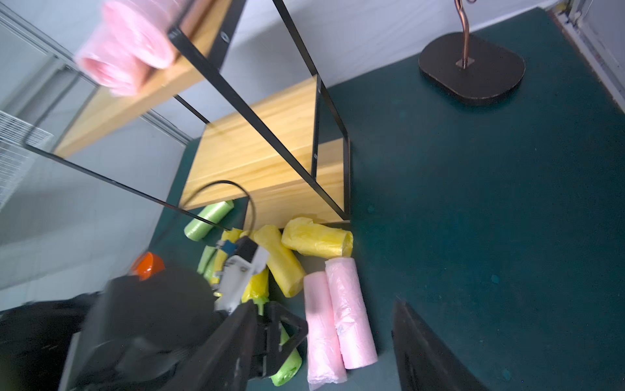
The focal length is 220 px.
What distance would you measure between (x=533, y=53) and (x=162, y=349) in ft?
2.177

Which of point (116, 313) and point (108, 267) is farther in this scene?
point (108, 267)

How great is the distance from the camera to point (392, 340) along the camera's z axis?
32.9cm

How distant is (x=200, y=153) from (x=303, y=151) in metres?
0.264

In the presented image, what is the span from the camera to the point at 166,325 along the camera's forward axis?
15.2 cm

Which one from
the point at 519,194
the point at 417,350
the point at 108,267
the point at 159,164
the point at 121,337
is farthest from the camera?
the point at 159,164

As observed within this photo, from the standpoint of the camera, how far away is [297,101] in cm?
37.2

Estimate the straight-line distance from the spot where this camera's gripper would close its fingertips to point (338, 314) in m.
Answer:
0.275

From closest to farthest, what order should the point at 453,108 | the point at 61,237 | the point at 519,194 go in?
the point at 519,194 → the point at 453,108 → the point at 61,237

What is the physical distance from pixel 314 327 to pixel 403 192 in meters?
0.268

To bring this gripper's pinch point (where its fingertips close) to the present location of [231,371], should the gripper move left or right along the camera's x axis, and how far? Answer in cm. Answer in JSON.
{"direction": "left", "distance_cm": 3.5}

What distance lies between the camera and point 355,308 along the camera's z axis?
0.330 metres

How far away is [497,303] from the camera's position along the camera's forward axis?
0.958ft

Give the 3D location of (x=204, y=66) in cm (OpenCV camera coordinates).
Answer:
(-8.3, -8.7, 16.1)

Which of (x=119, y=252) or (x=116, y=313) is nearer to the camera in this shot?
(x=116, y=313)

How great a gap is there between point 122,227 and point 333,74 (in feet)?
2.643

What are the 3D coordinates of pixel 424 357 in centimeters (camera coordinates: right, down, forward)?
(3.3, 4.7, 6.6)

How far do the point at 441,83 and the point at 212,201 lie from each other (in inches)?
19.61

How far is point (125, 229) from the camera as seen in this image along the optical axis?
71.3cm

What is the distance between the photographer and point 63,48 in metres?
0.628

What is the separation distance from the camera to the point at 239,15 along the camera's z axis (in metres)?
0.204

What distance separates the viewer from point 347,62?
0.603 metres

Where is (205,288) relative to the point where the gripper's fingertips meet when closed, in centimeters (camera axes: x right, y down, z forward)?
(-9.6, 2.3, 8.5)

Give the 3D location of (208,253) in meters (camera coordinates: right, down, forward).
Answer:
(-0.256, 0.135, 0.522)

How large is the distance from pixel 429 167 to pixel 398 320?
1.240 feet

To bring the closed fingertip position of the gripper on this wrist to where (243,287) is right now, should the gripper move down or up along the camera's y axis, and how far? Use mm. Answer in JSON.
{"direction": "down", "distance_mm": 57}

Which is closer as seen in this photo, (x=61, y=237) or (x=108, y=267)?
(x=61, y=237)
